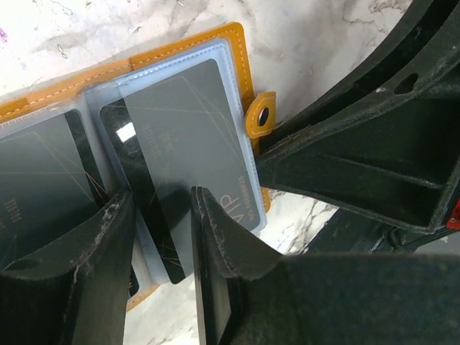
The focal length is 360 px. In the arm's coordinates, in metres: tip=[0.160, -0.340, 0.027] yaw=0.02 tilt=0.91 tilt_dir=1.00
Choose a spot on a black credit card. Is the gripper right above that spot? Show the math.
Black credit card: at (168, 124)
Going straight down, the gripper lands at: (161, 193)
Error right in the picture ≈ 0.003 m
Error up in the picture ≈ 0.029 m
Picture right, in the arm's axes = (cos(yaw), sin(yaw)) = (cos(0.02), sin(0.02)) = (1.000, 0.020)
Picture up, in the arm's axes = (-sin(yaw), cos(yaw)) = (-0.020, 1.000)
Move = error right × picture right + error up × picture up = 0.003 × (1.000, 0.020) + 0.029 × (-0.020, 1.000) = (0.002, 0.029) m
Goal = tip + move = (0.160, -0.340) + (0.002, 0.029) = (0.162, -0.311) m
Length of the move = √(0.002² + 0.029²) = 0.029 m
Lined up (within 0.02 m)? 0.029 ≥ 0.02, so no
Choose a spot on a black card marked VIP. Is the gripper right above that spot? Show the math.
Black card marked VIP: at (12, 193)
Going straight down, the gripper lands at: (161, 193)
Error right in the picture ≈ -0.057 m
Error up in the picture ≈ 0.009 m
Picture right, in the arm's axes = (cos(yaw), sin(yaw)) = (cos(0.02), sin(0.02)) = (1.000, 0.020)
Picture up, in the arm's axes = (-sin(yaw), cos(yaw)) = (-0.020, 1.000)
Move = error right × picture right + error up × picture up = -0.057 × (1.000, 0.020) + 0.009 × (-0.020, 1.000) = (-0.057, 0.008) m
Goal = tip + move = (0.160, -0.340) + (-0.057, 0.008) = (0.103, -0.332) m
Length of the move = √((-0.057)² + 0.008²) = 0.058 m
Lined up (within 0.02 m)? 0.058 ≥ 0.02, so no
